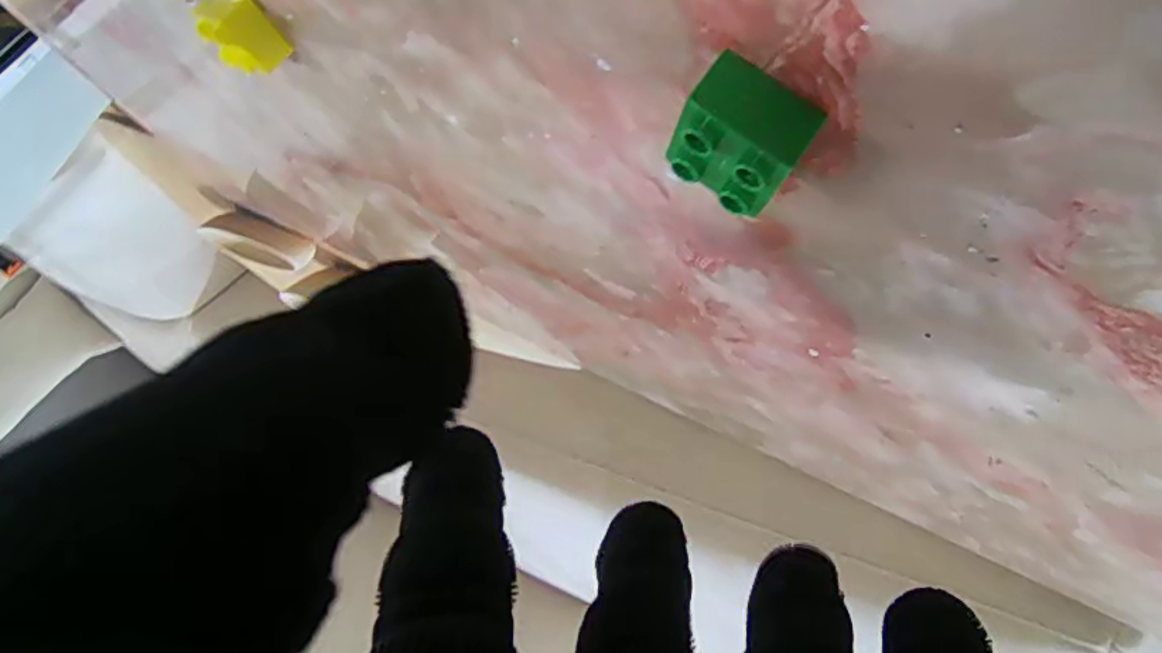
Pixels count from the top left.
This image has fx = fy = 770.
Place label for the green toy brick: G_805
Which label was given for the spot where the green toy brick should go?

The green toy brick should go to G_805.

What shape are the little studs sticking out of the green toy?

The studs are round, like short cylinders.

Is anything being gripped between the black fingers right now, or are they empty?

The black fingers are empty.

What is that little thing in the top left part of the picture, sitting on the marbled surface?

It is a yellow toy building brick.

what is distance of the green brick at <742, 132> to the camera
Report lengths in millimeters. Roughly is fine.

190 mm

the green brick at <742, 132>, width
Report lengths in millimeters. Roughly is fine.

31 mm

